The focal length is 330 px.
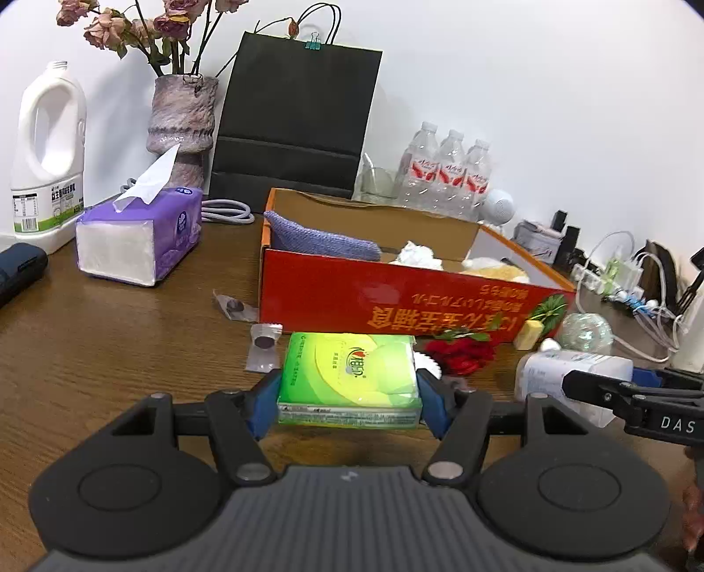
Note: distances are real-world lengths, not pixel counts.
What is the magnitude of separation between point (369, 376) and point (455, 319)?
0.529 ft

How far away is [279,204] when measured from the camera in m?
0.418

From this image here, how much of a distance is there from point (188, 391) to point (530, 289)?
0.298 metres

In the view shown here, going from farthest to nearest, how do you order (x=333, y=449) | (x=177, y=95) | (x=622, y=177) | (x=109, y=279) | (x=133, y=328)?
1. (x=622, y=177)
2. (x=177, y=95)
3. (x=109, y=279)
4. (x=133, y=328)
5. (x=333, y=449)

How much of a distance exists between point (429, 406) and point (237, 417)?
2.95 inches

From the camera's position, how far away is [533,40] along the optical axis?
0.520 metres

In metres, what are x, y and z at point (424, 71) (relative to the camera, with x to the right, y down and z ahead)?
(0.152, -0.469, 0.562)

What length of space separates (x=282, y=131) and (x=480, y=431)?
54.7 centimetres

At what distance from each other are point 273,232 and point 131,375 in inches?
5.92

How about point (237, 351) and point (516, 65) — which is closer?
point (237, 351)

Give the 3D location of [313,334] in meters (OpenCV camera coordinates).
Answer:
(-0.019, 0.020, 0.166)

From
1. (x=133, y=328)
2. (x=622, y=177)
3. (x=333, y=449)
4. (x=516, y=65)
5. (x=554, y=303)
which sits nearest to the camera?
(x=333, y=449)

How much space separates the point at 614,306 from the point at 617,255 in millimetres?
140

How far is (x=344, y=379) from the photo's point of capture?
0.470ft

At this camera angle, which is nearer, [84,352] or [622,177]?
[84,352]

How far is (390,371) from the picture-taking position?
5.79 inches

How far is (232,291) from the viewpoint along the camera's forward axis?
11.81 inches

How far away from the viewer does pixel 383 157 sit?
25.57 inches

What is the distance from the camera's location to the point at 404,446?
0.597 ft

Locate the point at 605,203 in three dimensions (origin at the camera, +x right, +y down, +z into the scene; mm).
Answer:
(756, -275, 739)

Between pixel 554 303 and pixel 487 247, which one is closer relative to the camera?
pixel 554 303

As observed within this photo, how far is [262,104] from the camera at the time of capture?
47.3cm

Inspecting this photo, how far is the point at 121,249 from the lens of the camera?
248 millimetres
